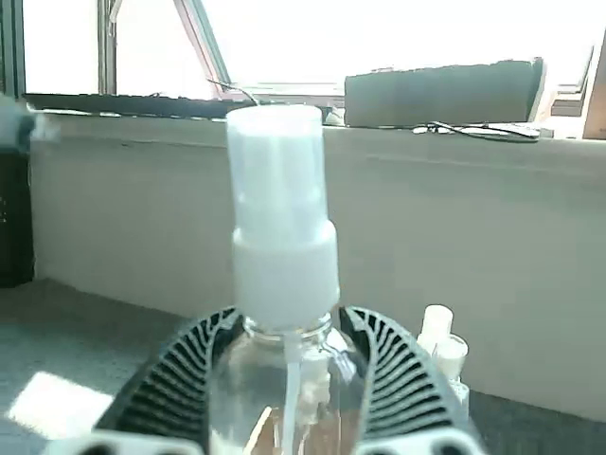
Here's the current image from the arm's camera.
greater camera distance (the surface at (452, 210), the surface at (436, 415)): The surface at (452, 210).
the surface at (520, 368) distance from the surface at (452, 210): 7.0 inches.
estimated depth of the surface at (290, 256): 3.9 inches.
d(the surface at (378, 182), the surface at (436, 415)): 15.8 inches.
